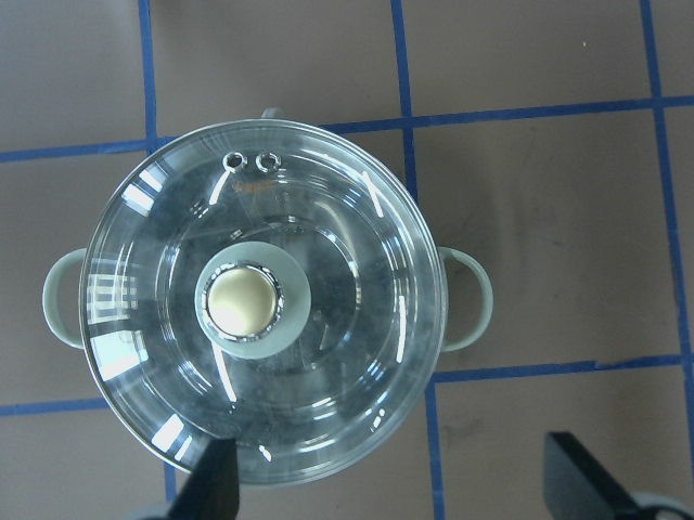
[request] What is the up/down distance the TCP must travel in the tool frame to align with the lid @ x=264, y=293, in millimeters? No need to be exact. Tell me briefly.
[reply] Go 30 millimetres up.
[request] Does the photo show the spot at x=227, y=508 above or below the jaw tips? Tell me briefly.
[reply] In the photo, the spot at x=227, y=508 is below the jaw tips.
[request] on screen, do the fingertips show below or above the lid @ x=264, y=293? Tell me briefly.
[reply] The fingertips appear below the lid @ x=264, y=293 in the image.
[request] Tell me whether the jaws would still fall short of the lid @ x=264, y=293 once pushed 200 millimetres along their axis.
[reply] no
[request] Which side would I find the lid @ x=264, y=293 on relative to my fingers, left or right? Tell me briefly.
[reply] The answer is left.
